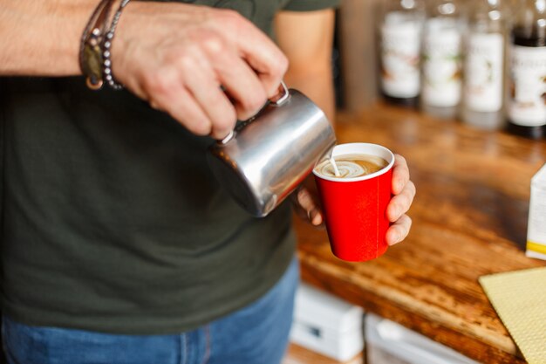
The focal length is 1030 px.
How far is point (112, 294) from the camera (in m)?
1.026
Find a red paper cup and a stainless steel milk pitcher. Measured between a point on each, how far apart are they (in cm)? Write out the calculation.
Red paper cup: pixel (358, 206), depth ≈ 88.6 cm
Stainless steel milk pitcher: pixel (271, 151), depth ≈ 82.5 cm
Gap in the image plane ≈ 8.7 cm
Depth gap = 88.6 − 82.5 = 6.1 cm
Distance = √(gap in the image plane² + depth gap²) = √(8.7² + 6.1²) = 10.6 cm
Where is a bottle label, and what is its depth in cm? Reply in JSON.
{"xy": [441, 66], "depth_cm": 147.2}
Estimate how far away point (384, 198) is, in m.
0.894
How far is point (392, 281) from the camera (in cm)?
110.3
